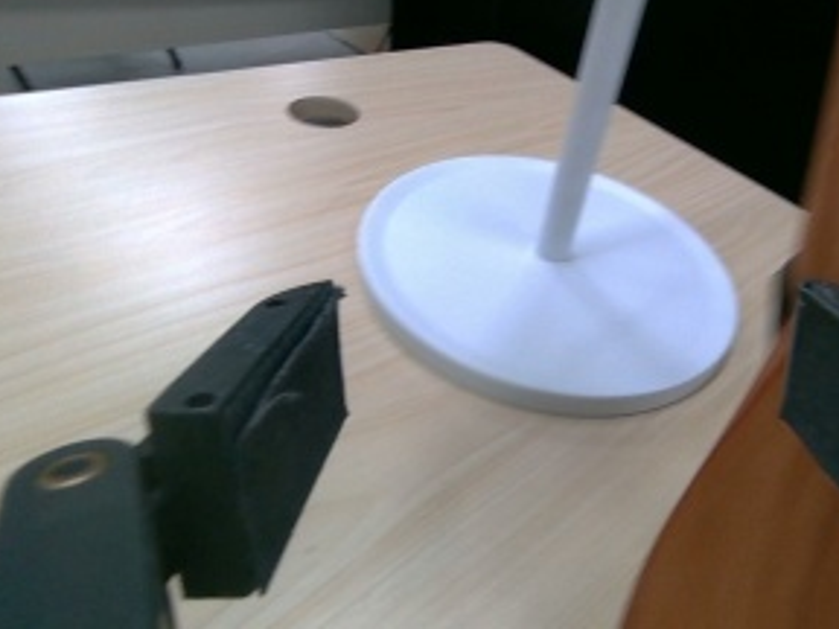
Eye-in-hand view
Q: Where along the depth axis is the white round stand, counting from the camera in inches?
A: 12.8
